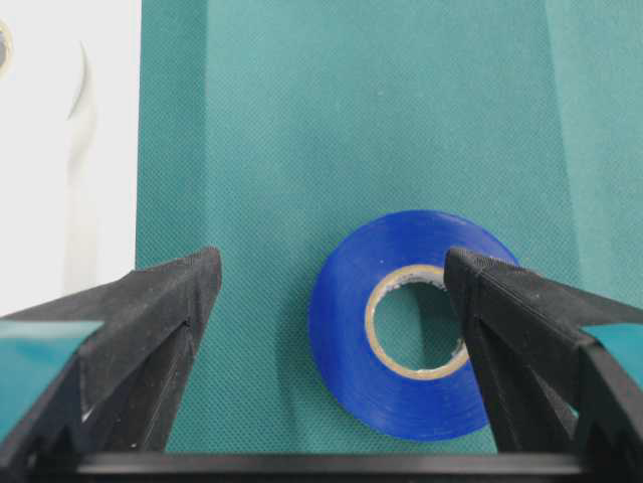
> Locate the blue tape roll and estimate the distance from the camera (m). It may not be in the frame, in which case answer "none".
(418,322), 0.226 meters
